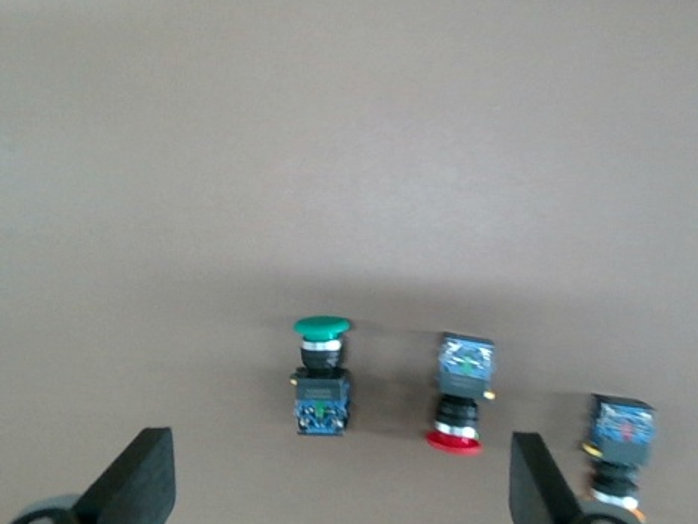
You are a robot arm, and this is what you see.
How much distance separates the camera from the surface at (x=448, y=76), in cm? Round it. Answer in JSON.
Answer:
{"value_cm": 41}
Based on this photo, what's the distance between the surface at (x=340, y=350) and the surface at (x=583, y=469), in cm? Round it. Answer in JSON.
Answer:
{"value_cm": 19}
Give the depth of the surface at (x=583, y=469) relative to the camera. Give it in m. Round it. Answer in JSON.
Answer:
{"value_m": 0.41}
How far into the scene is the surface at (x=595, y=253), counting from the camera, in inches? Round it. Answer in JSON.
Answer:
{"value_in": 16}
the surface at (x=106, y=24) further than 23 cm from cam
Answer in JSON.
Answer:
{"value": true}
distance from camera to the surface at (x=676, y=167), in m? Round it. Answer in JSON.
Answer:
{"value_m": 0.39}
